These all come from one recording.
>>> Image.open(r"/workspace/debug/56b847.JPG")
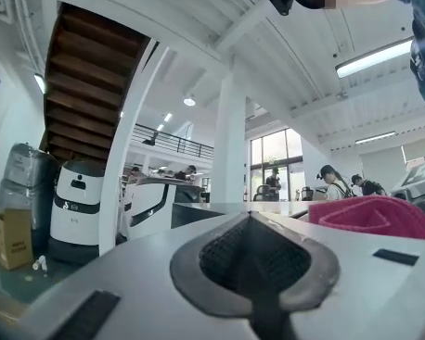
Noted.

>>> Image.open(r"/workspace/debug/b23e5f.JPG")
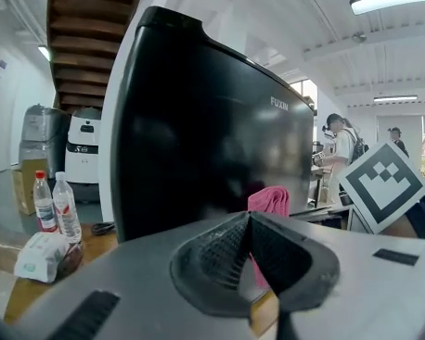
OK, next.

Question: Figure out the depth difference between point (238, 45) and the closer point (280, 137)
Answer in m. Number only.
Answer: 0.81

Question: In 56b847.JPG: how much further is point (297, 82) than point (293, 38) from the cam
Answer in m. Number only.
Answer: 0.64

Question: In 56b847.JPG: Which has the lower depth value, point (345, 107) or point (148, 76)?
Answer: point (148, 76)

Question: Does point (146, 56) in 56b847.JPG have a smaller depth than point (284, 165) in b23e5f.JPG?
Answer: nope

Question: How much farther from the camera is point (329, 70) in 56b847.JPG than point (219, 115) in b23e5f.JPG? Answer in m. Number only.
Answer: 1.04

